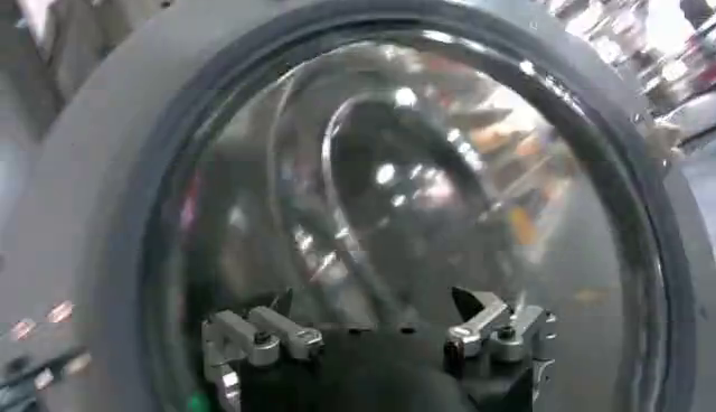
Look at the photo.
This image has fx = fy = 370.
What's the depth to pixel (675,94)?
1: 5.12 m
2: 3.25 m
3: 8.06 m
2
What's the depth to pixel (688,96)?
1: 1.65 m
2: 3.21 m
2
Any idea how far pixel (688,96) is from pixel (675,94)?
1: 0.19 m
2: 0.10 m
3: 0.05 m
2
